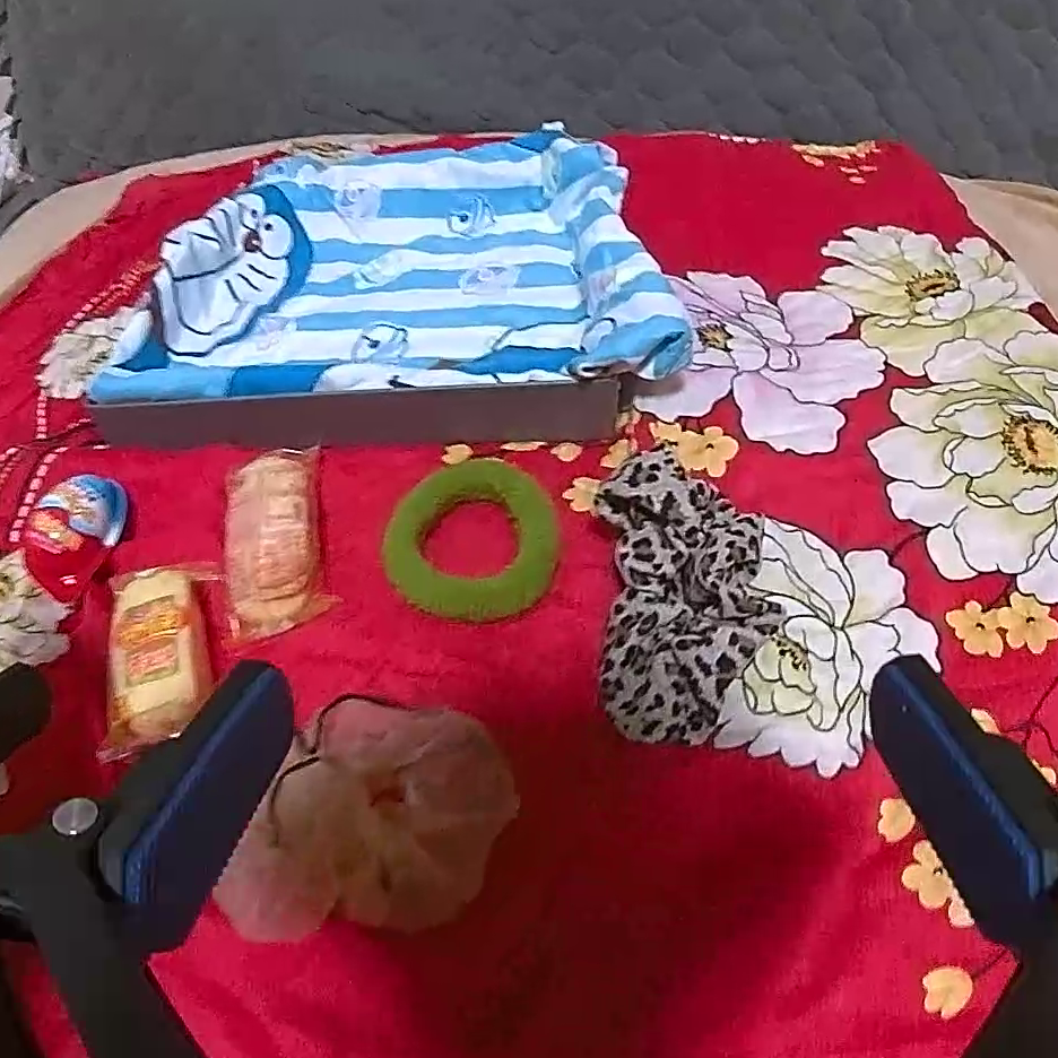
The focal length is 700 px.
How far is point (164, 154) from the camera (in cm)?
66.6
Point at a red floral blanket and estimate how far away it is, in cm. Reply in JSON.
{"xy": [720, 936], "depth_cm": 17.8}
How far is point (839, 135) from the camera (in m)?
0.65
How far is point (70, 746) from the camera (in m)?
0.22
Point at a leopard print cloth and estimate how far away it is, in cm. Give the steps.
Position in the image: (683, 630)
Edges: (687, 476), (694, 744)
Size in the image = sqrt((694 - 687)**2 + (744 - 476)**2) = 268 px
Physical size ~ 9.3 cm
Depth = focal length * physical size / size in the image = 700 * 9.3 / 268 = 24.3 cm
